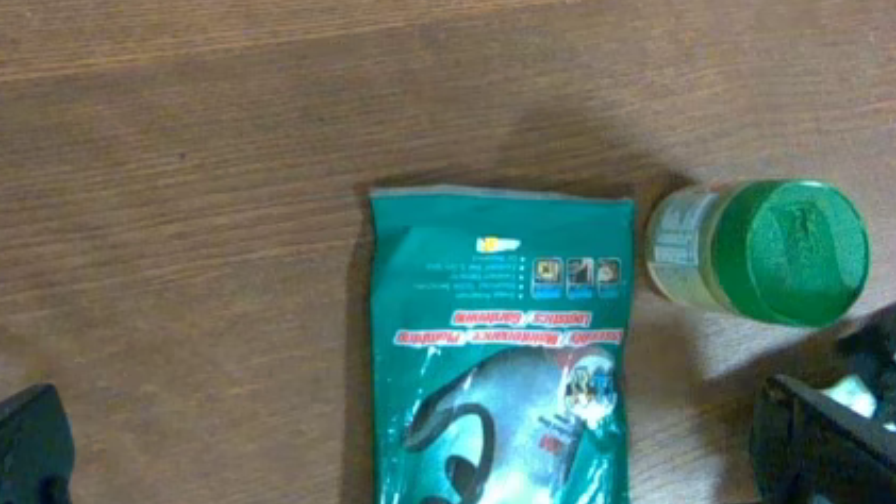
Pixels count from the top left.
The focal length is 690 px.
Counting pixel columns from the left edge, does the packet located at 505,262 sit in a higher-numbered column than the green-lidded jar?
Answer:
no
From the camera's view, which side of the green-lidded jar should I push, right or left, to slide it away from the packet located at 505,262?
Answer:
left
